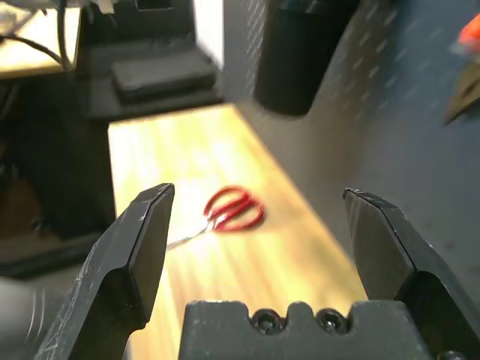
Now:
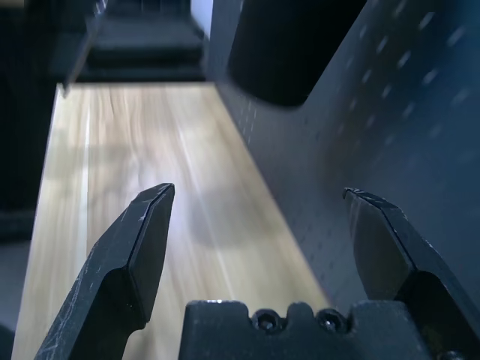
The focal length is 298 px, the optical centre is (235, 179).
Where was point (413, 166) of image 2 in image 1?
[394, 143]
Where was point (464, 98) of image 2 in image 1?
[415, 93]
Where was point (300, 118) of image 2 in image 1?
[310, 121]
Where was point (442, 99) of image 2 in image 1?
[403, 95]
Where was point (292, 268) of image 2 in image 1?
[321, 241]
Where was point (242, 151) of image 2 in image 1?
[266, 155]
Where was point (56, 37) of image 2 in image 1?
[90, 83]
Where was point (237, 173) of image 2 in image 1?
[265, 174]
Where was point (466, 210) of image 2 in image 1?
[430, 166]
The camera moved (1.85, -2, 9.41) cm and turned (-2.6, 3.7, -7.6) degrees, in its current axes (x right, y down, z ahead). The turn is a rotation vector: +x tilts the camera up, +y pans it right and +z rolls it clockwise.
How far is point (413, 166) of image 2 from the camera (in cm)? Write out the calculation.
In image 1: (394, 143)
Lens distortion: small
With the camera's turn undone = (394, 143) rotated by (2.6, -3.7, 7.6) degrees = (375, 150)
Disparity in x = 375 − 413 = -38 px
Pixels from centre = 375 − 235 = 140 px
Depth = (focal length × move right − pixels from centre × move ahead) ÷ disparity = (298 × 1.85 − 140 × 9.41) ÷ (-38) = (551.3 − 1317.4) ÷ (-38) = -766.1 ÷ (-38) = 20.2 cm
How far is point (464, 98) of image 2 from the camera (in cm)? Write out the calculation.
In image 1: (415, 93)
Lens distortion: small
With the camera's turn undone = (415, 93) rotated by (2.6, -3.7, 7.6) degrees = (402, 105)
Disparity in x = 402 − 464 = -62 px
Pixels from centre = 402 − 235 = 167 px
Depth = (focal length × move right − pixels from centre × move ahead) ÷ disparity = (298 × 1.85 − 167 × 9.41) ÷ (-62) = (551.3 − 1571.47) ÷ (-62) = -1020.17 ÷ (-62) = 16.5 cm
